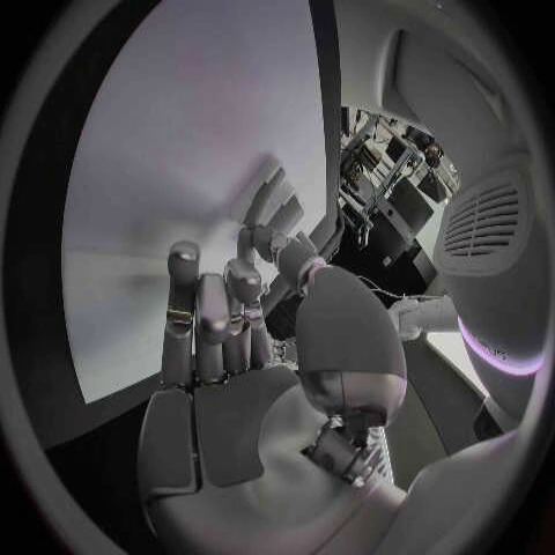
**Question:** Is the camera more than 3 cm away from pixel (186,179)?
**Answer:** Yes.

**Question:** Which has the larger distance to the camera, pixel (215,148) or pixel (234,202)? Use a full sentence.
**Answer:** Between pixel (215,148) and pixel (234,202), the object deeper in the scene is pixel (234,202).

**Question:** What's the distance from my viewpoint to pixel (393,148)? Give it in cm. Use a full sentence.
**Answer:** The distance from the camera to pixel (393,148) is 97.5 cm.

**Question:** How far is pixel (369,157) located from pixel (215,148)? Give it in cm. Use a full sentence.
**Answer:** From pixel (369,157) to pixel (215,148) it is 140.9 cm.

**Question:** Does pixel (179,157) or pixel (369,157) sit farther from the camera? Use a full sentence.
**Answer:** Comparing how far pixel (179,157) and pixel (369,157) are from the camera, the farther is pixel (369,157).

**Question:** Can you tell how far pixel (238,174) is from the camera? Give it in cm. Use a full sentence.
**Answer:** The distance between the lens and pixel (238,174) is 10.9 cm.

